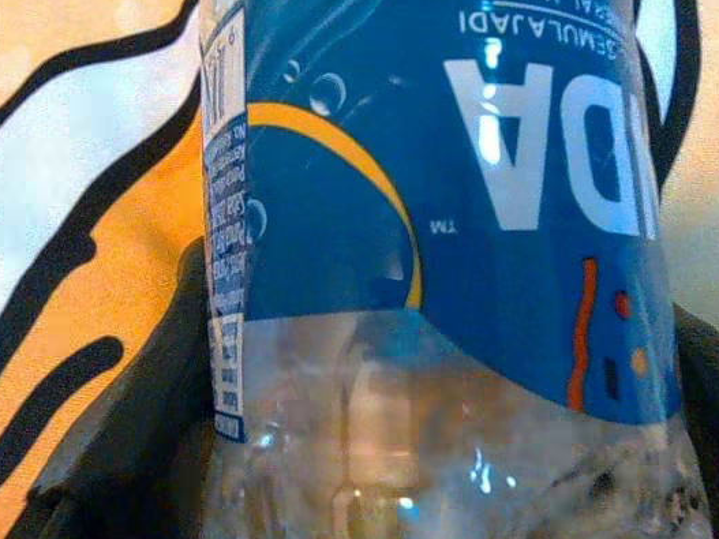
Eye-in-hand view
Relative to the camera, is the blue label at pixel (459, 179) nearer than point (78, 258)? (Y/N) Y
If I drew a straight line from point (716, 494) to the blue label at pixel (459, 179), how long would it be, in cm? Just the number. 5.1
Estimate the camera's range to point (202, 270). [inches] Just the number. 3.6
